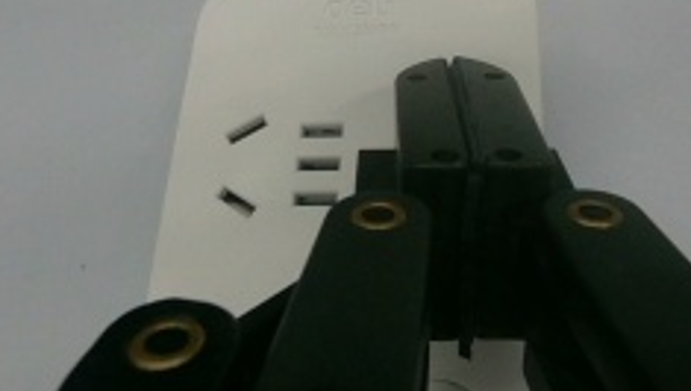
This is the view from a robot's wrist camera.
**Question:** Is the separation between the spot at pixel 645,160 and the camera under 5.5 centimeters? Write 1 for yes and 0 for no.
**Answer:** 0

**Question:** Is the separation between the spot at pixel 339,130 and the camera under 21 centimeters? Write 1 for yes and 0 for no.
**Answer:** 1

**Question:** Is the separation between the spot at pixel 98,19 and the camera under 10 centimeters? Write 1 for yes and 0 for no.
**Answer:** 0

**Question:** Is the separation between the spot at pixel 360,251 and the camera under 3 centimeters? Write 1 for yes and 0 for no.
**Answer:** 0

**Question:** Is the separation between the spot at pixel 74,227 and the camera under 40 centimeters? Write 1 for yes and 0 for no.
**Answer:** 1

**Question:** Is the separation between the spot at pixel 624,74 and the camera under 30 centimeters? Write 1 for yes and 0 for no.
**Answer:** 1

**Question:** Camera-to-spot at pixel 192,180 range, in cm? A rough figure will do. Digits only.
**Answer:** 12

